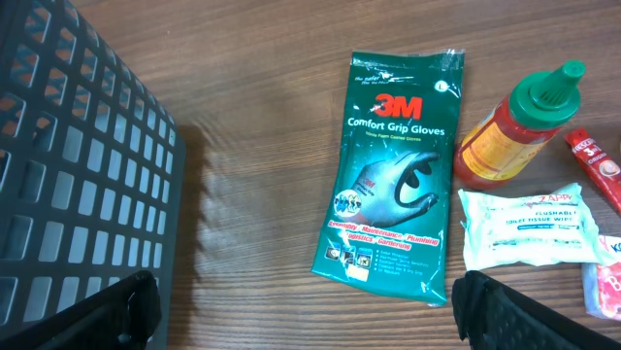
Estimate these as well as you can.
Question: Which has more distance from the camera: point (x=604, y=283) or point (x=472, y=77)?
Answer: Point (x=472, y=77).

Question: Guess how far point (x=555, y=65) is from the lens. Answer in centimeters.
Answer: Approx. 37.9 cm.

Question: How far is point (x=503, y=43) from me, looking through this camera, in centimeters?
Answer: Approx. 40.1 cm.

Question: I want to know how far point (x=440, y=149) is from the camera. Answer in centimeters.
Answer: Approx. 35.7 cm.

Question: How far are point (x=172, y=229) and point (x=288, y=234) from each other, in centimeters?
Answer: Approx. 14.3 cm.

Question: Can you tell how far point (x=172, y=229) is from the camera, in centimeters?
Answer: Approx. 38.3 cm.

